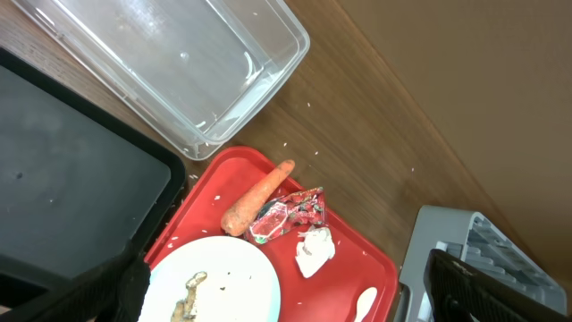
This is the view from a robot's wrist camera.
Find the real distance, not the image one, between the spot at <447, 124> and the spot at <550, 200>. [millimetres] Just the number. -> 305
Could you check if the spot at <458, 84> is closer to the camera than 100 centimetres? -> yes
